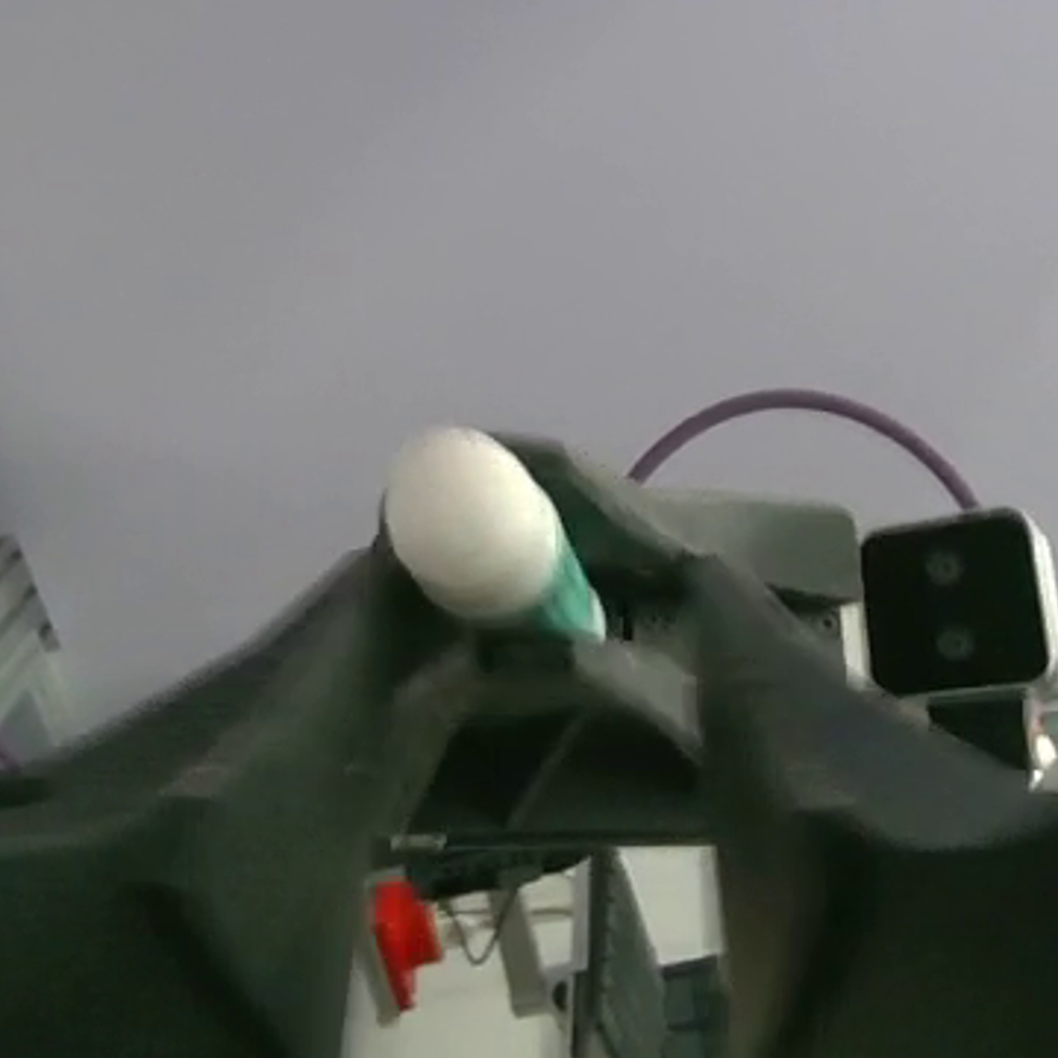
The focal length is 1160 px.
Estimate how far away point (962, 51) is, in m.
0.742
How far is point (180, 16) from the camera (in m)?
0.685
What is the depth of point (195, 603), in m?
0.828
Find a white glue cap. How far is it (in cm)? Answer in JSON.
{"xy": [474, 527], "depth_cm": 12.8}
